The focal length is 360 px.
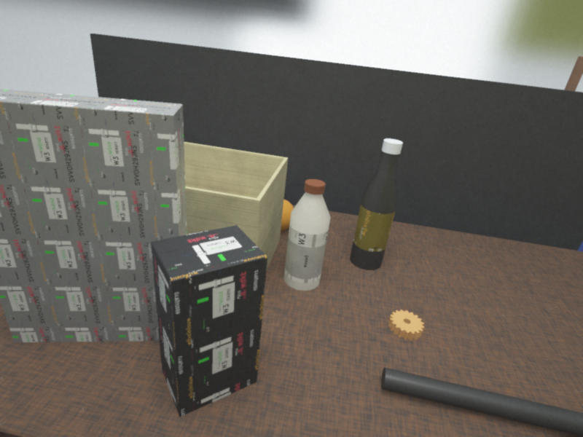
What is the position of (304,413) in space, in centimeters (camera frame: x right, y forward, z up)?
(1.4, 39.3, -21.3)

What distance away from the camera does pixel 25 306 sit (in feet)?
1.358

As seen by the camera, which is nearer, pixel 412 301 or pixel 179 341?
pixel 179 341

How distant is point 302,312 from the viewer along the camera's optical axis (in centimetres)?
53.6

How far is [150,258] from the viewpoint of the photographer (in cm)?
40.4

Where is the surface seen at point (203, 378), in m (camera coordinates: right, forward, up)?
(-0.090, 0.368, -0.163)

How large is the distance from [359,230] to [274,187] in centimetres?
18.0

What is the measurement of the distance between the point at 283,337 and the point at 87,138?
0.334 metres

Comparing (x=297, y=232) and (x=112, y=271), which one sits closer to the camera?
(x=112, y=271)

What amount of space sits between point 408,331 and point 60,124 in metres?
0.481

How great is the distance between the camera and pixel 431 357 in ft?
1.583

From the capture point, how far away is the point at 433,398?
410mm

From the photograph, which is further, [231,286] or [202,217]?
[202,217]

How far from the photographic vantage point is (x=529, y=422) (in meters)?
0.398

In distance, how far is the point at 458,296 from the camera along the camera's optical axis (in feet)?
2.012

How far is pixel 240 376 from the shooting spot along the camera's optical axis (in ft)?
1.309

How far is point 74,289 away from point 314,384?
0.980 ft

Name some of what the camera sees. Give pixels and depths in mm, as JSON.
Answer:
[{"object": "bottle", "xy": [307, 238], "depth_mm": 540}, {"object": "gear", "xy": [406, 325], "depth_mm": 515}, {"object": "box", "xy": [208, 313], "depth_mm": 333}]
